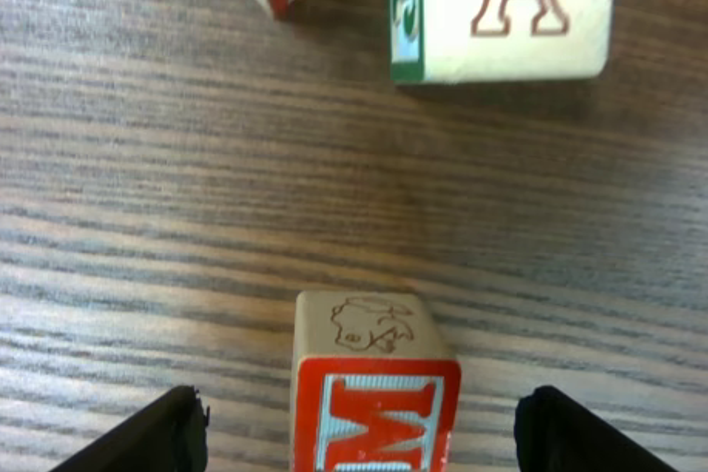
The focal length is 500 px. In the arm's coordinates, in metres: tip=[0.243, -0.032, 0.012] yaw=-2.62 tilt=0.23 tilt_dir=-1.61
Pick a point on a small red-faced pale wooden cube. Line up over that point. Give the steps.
Small red-faced pale wooden cube: pixel (377, 372)
Spot straight below the gripper: (364, 413)
Gap right in the image ≈ 0.001 m
Gap up in the image ≈ 0.011 m
Image right, in the arm's axes = (cos(yaw), sin(yaw)) = (cos(-2.62), sin(-2.62)) = (-0.867, -0.498)
Image up, in the arm's axes = (-sin(yaw), cos(yaw)) = (0.498, -0.867)
Move = gap right · image right + gap up · image up = 0.001 · (-0.867, -0.498) + 0.011 · (0.498, -0.867) = (0.005, -0.010) m
Target = tip + move = (0.243, -0.032) + (0.005, -0.010) = (0.248, -0.042) m
Distance to move = √(0.005² + (-0.010)²) = 0.011 m
Lined up before the move (within 0.02 m)? 0.011 < 0.02, so yes
